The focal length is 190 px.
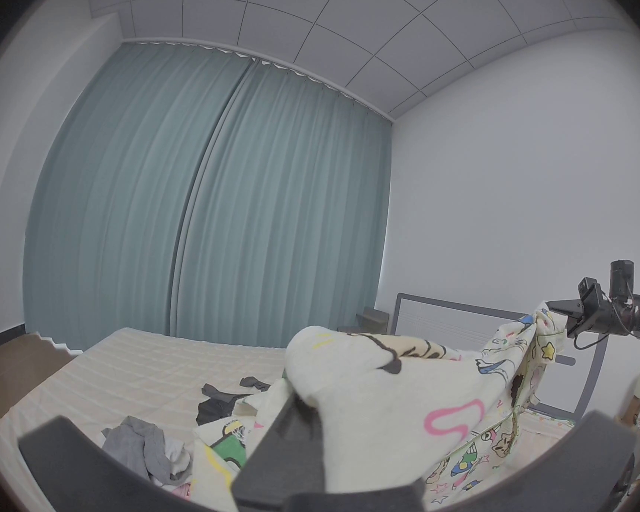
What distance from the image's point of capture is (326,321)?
1.60 metres

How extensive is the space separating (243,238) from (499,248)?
167.7cm

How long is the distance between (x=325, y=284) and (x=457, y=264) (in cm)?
102.2

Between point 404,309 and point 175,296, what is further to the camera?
point 404,309

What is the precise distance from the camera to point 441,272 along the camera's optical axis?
1.24 meters

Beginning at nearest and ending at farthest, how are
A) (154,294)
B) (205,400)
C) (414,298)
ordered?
(205,400) → (154,294) → (414,298)

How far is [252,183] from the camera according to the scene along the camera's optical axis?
53.40 inches

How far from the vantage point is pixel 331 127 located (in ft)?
5.50

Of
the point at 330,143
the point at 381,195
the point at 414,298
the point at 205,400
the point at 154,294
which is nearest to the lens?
the point at 205,400

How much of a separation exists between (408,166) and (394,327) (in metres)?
1.56

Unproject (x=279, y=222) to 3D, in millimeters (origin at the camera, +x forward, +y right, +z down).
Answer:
(1438, -310, -253)

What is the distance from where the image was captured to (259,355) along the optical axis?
98.6 cm

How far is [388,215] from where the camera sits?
191.8 centimetres

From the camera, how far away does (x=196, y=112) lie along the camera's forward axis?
1.15 m

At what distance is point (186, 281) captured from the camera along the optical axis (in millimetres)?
1149

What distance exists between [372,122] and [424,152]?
763 mm

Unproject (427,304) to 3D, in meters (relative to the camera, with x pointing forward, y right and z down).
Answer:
(1.273, 0.789, 0.356)

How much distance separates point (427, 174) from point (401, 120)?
0.98 metres

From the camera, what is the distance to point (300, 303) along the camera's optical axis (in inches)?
59.03

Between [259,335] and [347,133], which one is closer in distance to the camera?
[259,335]

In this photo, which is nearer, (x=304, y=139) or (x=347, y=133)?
(x=304, y=139)

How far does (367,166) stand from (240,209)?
1324mm

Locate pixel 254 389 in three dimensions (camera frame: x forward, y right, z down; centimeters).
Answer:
(65.7, -27.2, 54.0)
